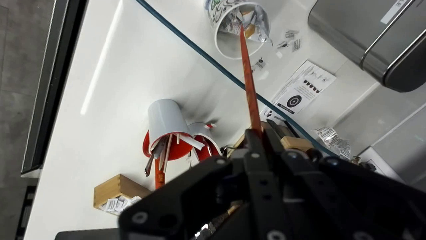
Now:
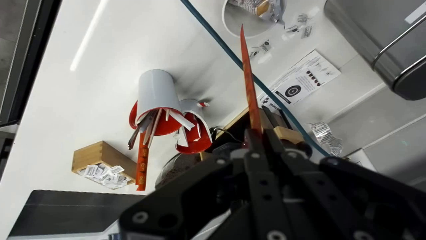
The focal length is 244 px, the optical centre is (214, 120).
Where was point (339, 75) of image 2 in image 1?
[335, 80]
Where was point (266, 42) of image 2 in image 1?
[260, 60]
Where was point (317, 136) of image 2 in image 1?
[325, 140]
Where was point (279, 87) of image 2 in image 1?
[279, 99]
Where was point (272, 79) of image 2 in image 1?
[272, 93]
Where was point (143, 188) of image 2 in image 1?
hidden
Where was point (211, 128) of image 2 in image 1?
[222, 148]
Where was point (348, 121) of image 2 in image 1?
[352, 122]
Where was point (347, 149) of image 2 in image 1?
[357, 149]
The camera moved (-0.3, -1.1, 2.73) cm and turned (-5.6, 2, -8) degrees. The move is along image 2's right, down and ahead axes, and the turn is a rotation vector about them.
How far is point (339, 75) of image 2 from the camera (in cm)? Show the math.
Same point in image 1: (335, 80)
Lens distortion: small
Corrected for the turn = (335, 80) rotated by (5.6, -2, 8) degrees = (333, 73)
Shift in x = 333 − 339 = -6 px, too small to triangulate
Depth ≈ 64.4 cm
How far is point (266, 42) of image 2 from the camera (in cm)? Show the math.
Same point in image 1: (260, 60)
Lens distortion: small
Corrected for the turn = (260, 60) rotated by (5.6, -2, 8) degrees = (262, 41)
Shift in x = 262 − 266 = -4 px, too small to triangulate
Depth ≈ 52.1 cm
